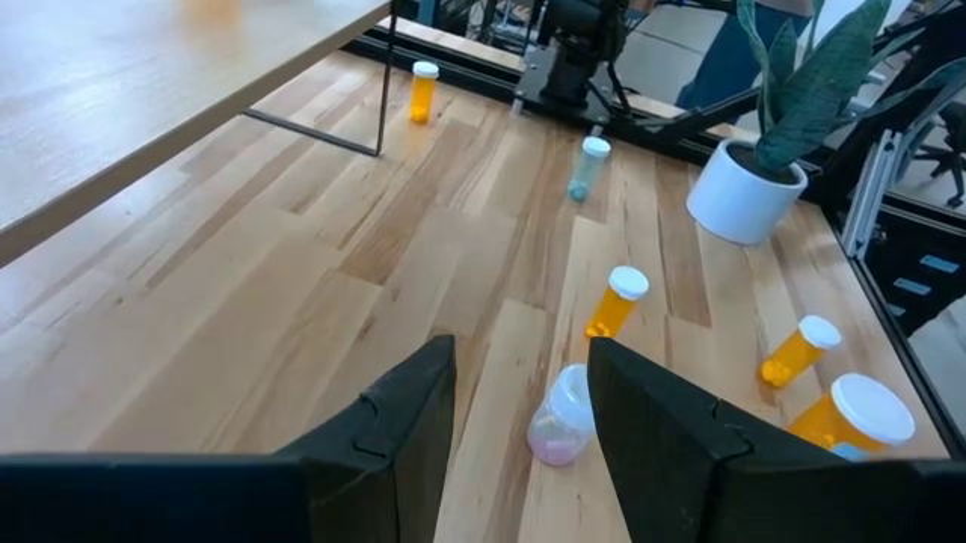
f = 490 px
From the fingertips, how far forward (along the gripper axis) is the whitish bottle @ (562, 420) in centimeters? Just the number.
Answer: 12.5
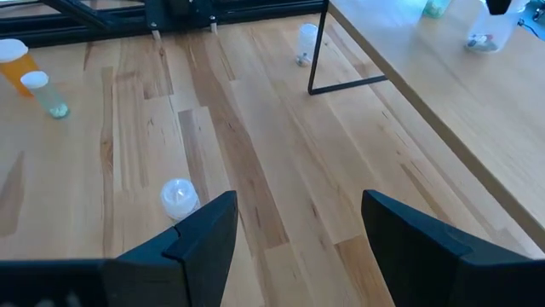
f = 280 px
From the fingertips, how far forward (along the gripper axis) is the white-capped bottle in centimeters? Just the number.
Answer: 13.1
